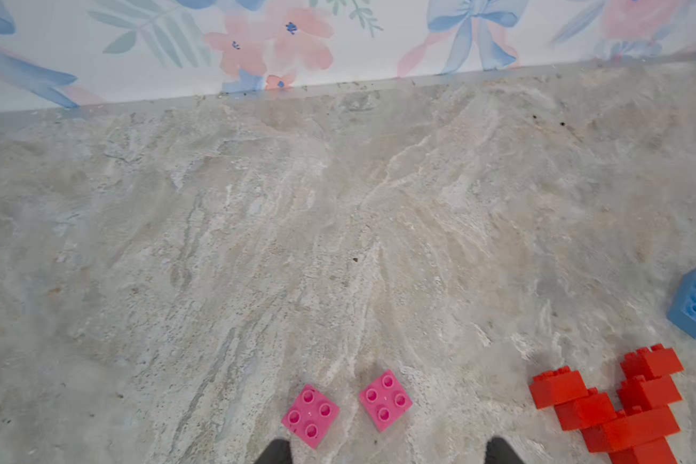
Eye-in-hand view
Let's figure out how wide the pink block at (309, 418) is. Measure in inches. About 1.3 inches
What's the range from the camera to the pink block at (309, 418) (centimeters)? About 26.8 centimeters
